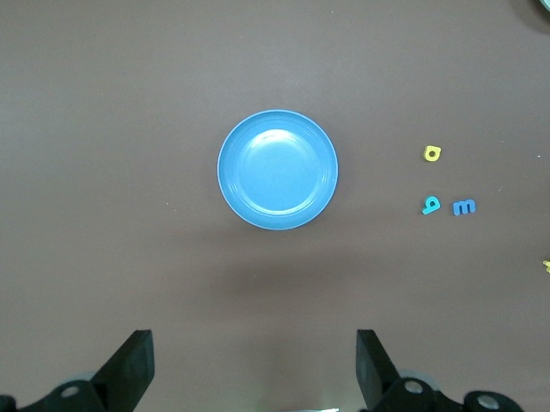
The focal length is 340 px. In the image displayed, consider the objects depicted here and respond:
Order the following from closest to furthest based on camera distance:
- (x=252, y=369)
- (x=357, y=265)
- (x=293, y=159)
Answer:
(x=293, y=159), (x=357, y=265), (x=252, y=369)

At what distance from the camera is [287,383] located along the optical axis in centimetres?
66.3

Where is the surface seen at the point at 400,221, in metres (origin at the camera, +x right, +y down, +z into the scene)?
(0.220, 0.027, 0.600)

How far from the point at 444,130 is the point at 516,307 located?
0.356 meters

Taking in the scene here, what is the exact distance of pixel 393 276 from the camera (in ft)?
2.030

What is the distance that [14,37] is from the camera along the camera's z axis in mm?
560

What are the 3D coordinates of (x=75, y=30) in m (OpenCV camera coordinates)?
(-0.323, -0.285, 0.556)

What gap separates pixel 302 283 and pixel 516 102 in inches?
18.64

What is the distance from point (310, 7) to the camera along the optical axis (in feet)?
1.778

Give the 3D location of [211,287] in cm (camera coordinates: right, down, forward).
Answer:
(-11.6, 15.0, 63.0)

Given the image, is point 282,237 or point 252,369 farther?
point 252,369

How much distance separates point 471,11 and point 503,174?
270 millimetres

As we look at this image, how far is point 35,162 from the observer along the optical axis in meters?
0.596

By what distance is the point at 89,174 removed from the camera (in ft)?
1.961

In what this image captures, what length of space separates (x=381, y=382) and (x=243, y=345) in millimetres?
582

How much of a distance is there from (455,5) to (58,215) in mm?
754

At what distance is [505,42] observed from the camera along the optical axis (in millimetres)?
544

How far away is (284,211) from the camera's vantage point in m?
0.591

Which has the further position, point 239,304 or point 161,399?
point 161,399

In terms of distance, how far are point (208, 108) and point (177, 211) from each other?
185mm

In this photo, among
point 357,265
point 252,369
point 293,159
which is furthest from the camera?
point 252,369

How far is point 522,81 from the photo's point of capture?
554mm
